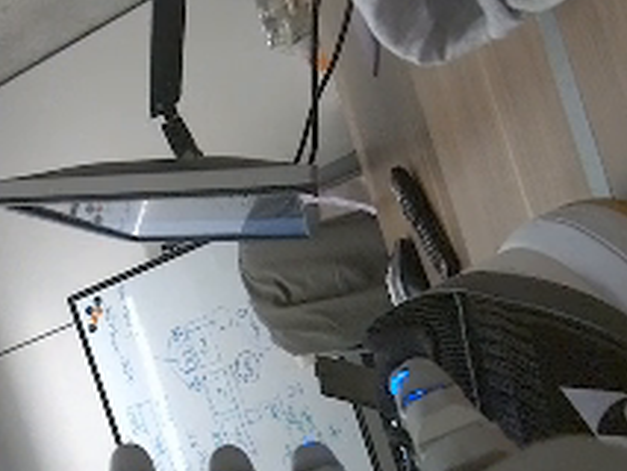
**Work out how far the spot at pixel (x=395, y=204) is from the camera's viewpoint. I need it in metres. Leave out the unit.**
1.11

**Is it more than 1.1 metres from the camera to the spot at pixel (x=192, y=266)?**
Yes

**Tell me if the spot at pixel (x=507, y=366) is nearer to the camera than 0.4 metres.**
Yes

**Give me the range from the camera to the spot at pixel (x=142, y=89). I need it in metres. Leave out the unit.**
2.46

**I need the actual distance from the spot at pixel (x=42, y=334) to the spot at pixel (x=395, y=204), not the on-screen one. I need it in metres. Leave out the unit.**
1.74

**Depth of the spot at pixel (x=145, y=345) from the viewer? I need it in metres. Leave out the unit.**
2.16

